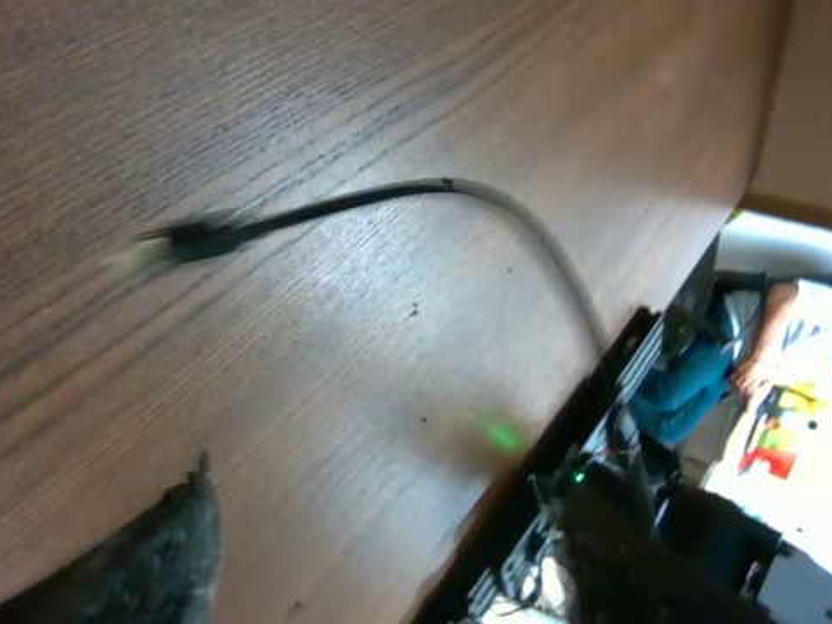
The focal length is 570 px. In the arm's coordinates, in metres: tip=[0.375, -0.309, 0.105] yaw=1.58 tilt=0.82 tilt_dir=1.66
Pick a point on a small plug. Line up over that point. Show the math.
Small plug: at (200, 234)
Spot straight below the gripper: (117, 319)
Offset right in the image ≈ 0.029 m
Offset up in the image ≈ 0.021 m
Image right, in the arm's axes = (cos(yaw), sin(yaw)) = (cos(1.58), sin(1.58)) = (-0.009, 1.000)
Image up, in the arm's axes = (-sin(yaw), cos(yaw)) = (-1.000, -0.009)
Move = offset right × image right + offset up × image up = 0.029 × (-0.009, 1.000) + 0.021 × (-1.000, -0.009) = (-0.021, 0.029) m
Goal = tip + move = (0.375, -0.309) + (-0.021, 0.029) = (0.354, -0.280) m
Length of the move = √((-0.021)² + 0.029²) = 0.036 m
Lined up before the move (within 0.02 m)? 0.036 ≥ 0.02, so no
